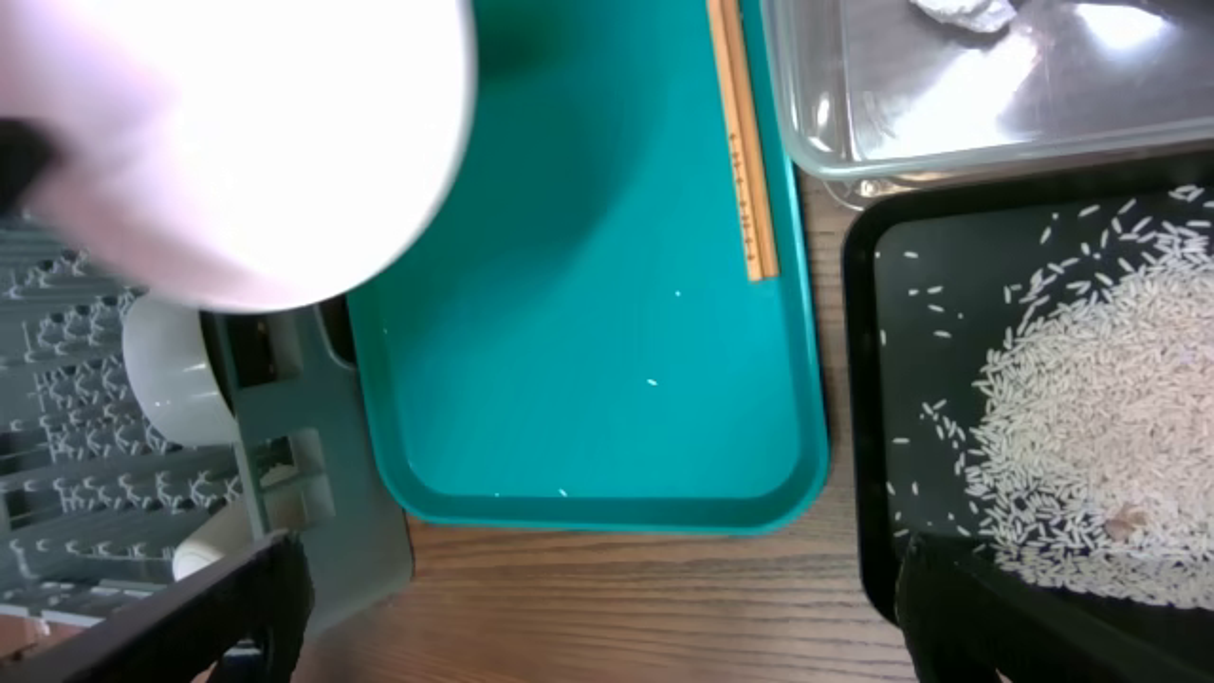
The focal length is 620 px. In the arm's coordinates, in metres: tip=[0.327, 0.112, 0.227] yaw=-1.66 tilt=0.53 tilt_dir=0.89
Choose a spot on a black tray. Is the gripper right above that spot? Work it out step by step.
Black tray: pixel (972, 226)
Going straight down, the gripper lands at: (805, 354)
Offset right in the image ≈ 0.065 m
Offset up in the image ≈ 0.059 m
Image right, in the arm's axes = (cos(yaw), sin(yaw)) = (cos(-1.66), sin(-1.66)) = (-0.089, -0.996)
Image up, in the arm's axes = (-sin(yaw), cos(yaw)) = (0.996, -0.089)
Move = offset right * image right + offset up * image up = 0.065 * (-0.089, -0.996) + 0.059 * (0.996, -0.089) = (0.053, -0.070) m
New position = tip + move = (0.327, 0.112) + (0.053, -0.070) = (0.380, 0.042) m
Distance to move = sqrt(0.053^2 + (-0.070)^2) = 0.088 m
Lined up (within 0.02 m)? 0.088 >= 0.02, so no
